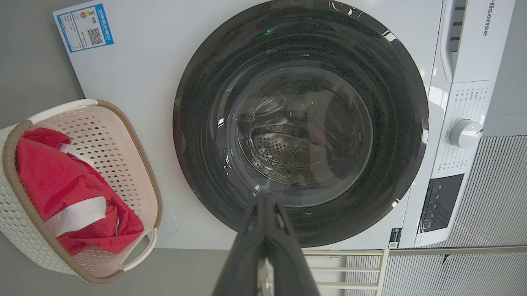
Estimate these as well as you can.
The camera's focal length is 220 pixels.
How broad is the white knob in mm? Use a full sentence.
=> From the image, the width of the white knob is estimated at 50 millimeters.
Now find how far the washing machine near <309, 101> is from the white knob near <465, 134>. (in mm) Use a full sentence.
=> The washing machine near <309, 101> lies at a distance from the white knob near <465, 134> of about 279 millimeters.
The basket — depth in mm? Use a full sentence.
=> From the lens, the basket is about 387 millimeters away.
